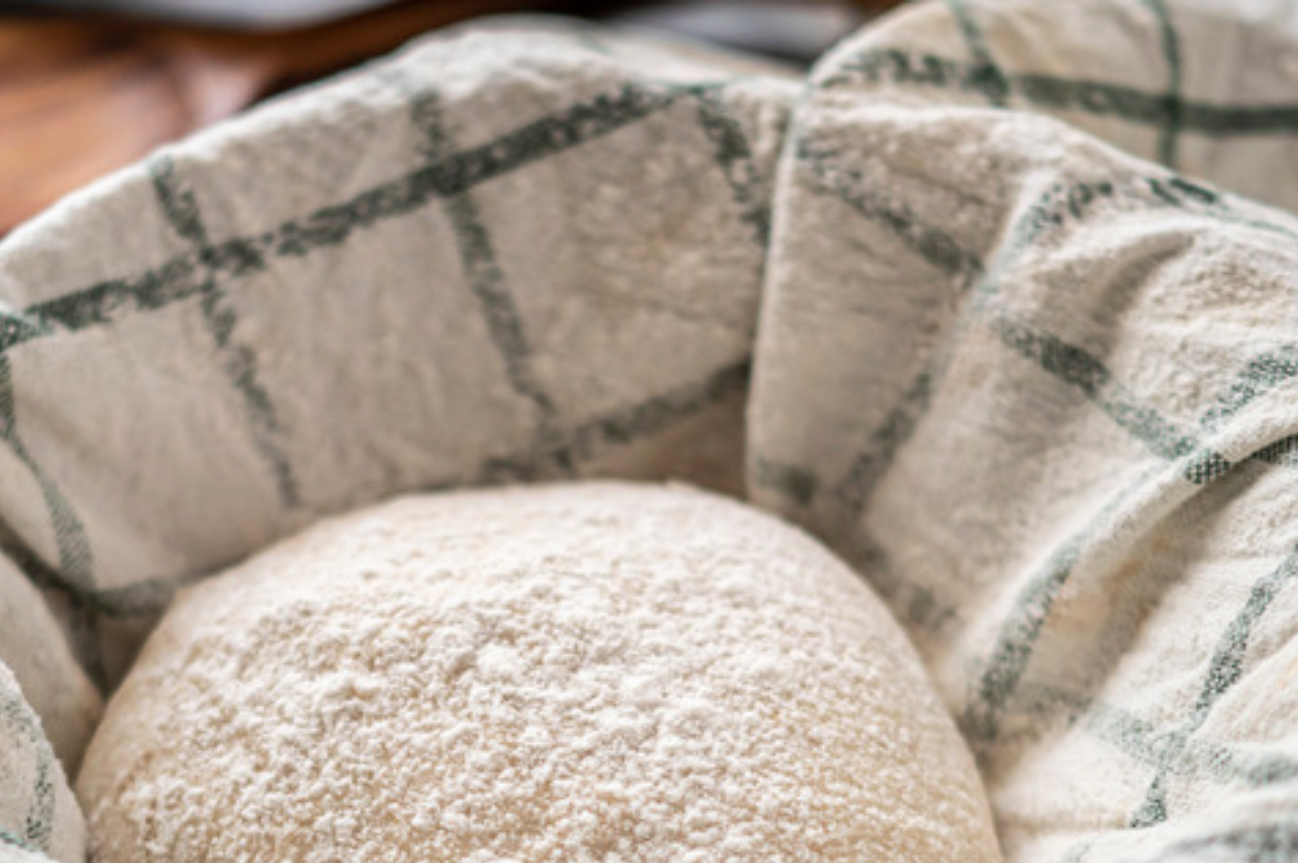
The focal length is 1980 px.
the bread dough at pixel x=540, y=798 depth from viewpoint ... 36.6 cm
